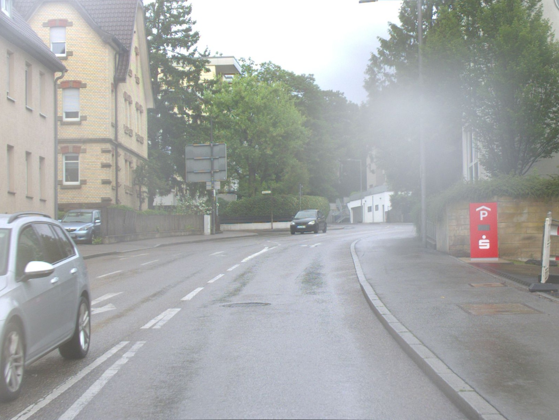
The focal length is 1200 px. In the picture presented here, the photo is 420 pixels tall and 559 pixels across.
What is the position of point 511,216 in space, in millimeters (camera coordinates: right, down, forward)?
(5885, 172, 30443)

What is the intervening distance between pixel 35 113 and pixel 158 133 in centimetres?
3839

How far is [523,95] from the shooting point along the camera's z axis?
3185 centimetres

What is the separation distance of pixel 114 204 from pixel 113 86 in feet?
18.3

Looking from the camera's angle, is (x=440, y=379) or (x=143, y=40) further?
(x=143, y=40)

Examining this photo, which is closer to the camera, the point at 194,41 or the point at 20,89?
the point at 20,89

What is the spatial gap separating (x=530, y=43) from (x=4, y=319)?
2475 centimetres

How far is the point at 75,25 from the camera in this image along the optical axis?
2249 inches

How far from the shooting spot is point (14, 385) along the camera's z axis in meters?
9.16

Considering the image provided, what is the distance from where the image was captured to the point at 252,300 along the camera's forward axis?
19171 millimetres

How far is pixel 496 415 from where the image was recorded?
8015 millimetres

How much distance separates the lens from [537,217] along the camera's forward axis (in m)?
30.4

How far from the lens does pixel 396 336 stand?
13.7 m

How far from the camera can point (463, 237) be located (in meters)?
31.8

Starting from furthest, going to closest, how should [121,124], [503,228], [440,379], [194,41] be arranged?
1. [194,41]
2. [121,124]
3. [503,228]
4. [440,379]

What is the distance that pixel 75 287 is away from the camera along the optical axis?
11173 mm

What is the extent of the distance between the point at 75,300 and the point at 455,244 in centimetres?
2315

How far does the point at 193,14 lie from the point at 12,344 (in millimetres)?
66747

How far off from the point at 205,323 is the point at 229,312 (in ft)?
4.89

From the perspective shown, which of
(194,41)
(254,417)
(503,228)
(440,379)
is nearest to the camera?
(254,417)

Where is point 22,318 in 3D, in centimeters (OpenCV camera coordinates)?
(-202, 84, 937)

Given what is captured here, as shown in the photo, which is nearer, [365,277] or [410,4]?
[365,277]

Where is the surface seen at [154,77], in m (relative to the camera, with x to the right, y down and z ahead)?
(-7.02, -7.37, 66.92)
